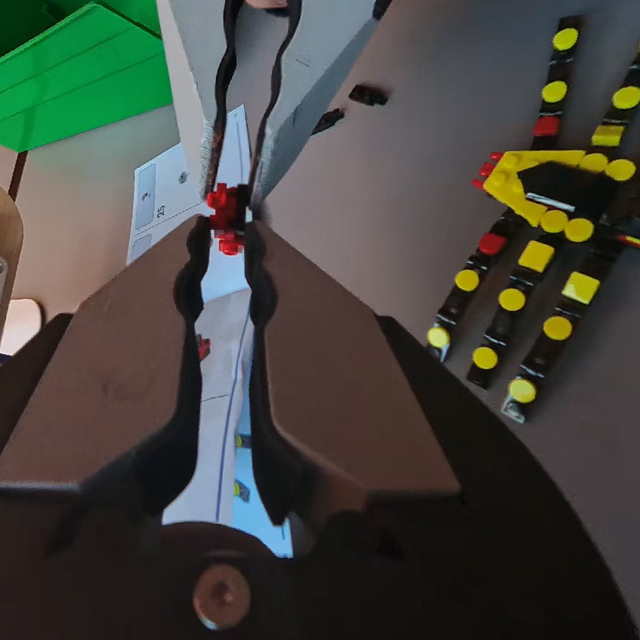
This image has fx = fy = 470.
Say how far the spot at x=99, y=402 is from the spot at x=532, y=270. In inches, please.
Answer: Approx. 6.4 inches.
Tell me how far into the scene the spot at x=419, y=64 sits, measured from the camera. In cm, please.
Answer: Approx. 24.7 centimeters.
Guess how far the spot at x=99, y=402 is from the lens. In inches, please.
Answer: Approx. 2.8 inches.
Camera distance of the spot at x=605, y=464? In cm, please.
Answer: Approx. 18.3 centimeters.
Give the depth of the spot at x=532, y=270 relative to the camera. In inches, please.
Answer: Approx. 7.4 inches.
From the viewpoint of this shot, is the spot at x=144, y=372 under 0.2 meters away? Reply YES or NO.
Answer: YES.
